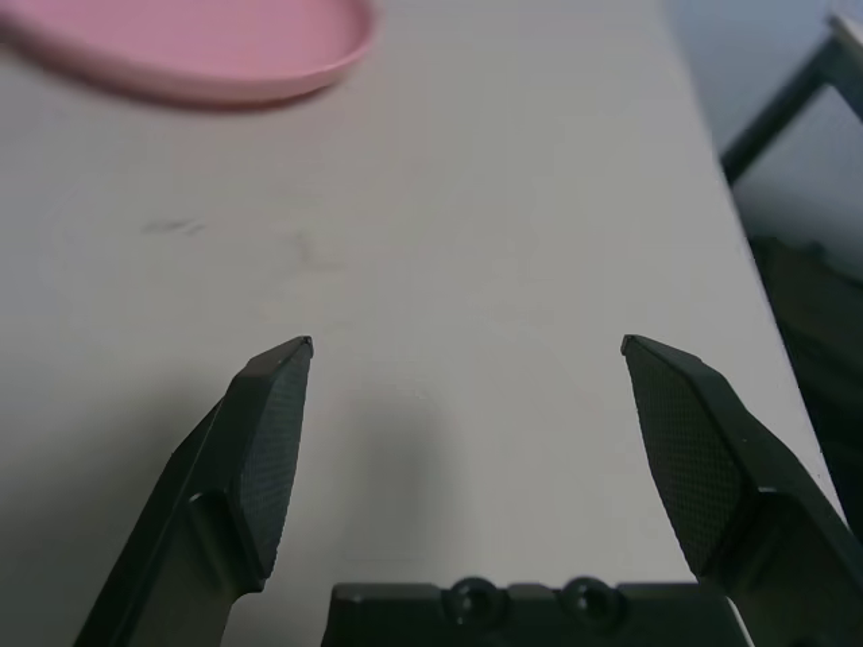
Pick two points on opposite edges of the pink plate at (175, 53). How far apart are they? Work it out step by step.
Actual span ≈ 15.0 cm
Edge pixels: (31, 53), (363, 53)
Span in pixels = 363 − 31 = 332 px
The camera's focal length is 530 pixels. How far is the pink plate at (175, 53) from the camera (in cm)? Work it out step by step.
Depth = focal length × actual span / span in pixels = 530 × 15.0 / 332 = 23.9 cm
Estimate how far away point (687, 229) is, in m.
0.319
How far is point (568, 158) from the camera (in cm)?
32.2
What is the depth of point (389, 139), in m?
0.270
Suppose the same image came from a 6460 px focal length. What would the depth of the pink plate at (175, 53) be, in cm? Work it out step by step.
Depth = focal length × actual span / span in pixels = 6460 × 15.0 / 332 = 291.9 cm
